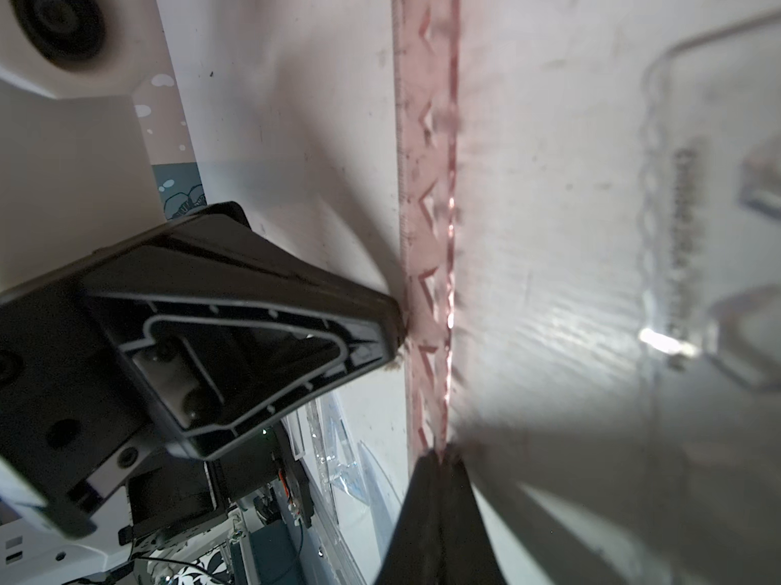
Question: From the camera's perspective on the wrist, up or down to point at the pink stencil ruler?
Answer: The answer is up.

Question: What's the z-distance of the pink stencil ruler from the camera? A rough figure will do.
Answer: Approximately 0.09 m.

